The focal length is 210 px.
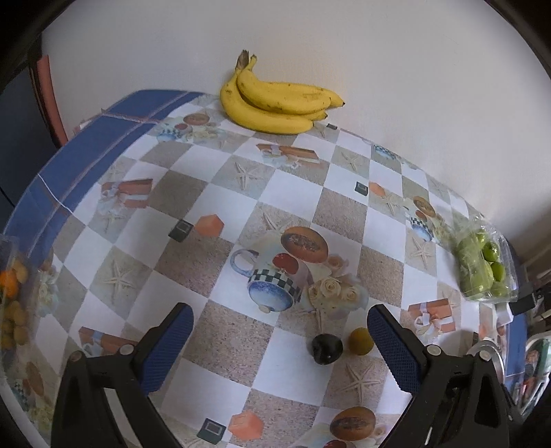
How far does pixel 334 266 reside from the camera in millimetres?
217

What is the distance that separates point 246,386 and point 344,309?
118mm

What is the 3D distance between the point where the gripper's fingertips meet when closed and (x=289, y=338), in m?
0.070

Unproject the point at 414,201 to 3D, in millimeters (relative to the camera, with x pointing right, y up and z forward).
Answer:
(225, 68, 296)

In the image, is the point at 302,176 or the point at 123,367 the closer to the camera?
the point at 123,367

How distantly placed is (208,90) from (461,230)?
602 mm

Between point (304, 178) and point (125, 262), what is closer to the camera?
point (125, 262)

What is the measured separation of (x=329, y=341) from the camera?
0.163 metres

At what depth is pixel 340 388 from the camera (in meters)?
0.158

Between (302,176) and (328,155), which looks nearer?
(302,176)

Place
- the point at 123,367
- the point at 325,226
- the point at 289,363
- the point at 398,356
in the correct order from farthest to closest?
the point at 325,226 > the point at 289,363 > the point at 398,356 > the point at 123,367

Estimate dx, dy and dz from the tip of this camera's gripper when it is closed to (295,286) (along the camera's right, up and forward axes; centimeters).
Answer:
(1.6, -0.7, 6.9)

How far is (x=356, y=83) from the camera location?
283 mm

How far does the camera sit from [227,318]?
0.177 metres

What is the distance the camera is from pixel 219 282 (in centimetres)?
19.1

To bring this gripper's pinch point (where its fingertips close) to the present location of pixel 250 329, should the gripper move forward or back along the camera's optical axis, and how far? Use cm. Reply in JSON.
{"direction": "forward", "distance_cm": 4.5}

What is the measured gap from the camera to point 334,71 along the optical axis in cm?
27.8

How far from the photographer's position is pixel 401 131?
12.58 inches

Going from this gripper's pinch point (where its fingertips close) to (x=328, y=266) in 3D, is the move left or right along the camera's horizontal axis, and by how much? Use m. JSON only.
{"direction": "right", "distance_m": 0.051}

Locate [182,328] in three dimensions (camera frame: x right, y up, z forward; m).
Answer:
(-0.048, -0.042, 0.091)

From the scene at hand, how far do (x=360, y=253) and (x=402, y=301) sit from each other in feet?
0.258

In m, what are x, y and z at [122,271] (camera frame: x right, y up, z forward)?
(-0.164, -0.030, 0.174)

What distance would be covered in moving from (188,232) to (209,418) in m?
0.184

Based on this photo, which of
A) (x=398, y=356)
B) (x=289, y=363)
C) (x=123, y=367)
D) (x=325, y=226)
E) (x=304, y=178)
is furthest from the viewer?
(x=304, y=178)

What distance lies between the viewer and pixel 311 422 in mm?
139

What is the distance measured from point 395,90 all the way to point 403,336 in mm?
398

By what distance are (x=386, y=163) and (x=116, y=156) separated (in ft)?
1.523
